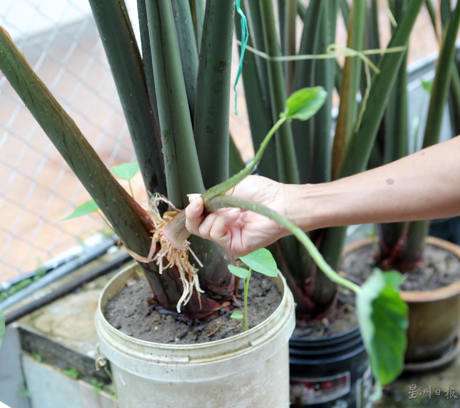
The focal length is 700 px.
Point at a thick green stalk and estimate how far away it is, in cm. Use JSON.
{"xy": [257, 111], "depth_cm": 116.9}
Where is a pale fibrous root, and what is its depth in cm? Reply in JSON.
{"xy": [170, 250], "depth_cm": 94.4}
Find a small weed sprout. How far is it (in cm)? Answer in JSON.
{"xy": [256, 265], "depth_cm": 91.9}
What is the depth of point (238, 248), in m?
0.93
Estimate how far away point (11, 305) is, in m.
1.44
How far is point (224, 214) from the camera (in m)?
0.86
